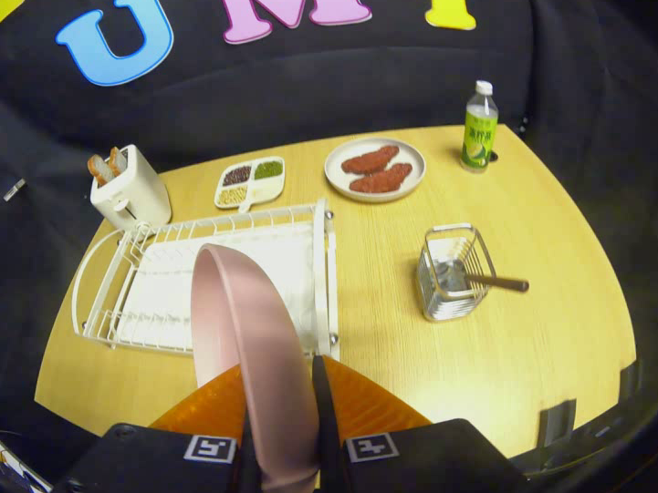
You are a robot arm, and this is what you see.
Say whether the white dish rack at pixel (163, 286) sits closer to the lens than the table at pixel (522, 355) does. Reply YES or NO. NO
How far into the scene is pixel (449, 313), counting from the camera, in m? Seen from the camera, pixel (449, 313) lies at a depth of 0.345 meters.
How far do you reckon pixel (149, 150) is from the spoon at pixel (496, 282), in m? Straight-line distance, pixel (149, 150) to the spoon at pixel (496, 282): 0.867 meters.
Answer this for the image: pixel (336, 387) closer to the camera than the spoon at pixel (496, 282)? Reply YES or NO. YES
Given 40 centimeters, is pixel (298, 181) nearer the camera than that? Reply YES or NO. NO
